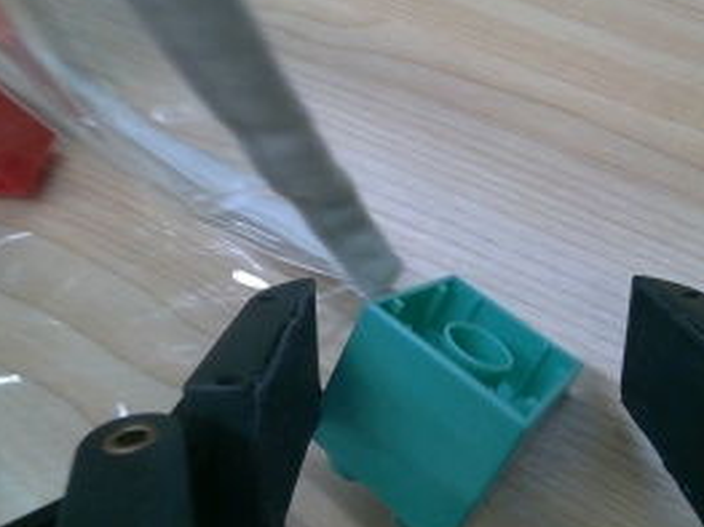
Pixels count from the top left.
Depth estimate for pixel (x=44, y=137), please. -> 0.155 metres
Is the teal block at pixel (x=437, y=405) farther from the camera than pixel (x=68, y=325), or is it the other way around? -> Pixel (x=68, y=325)
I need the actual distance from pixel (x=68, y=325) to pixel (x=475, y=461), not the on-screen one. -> 0.102 metres
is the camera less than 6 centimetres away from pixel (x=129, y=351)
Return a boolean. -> False
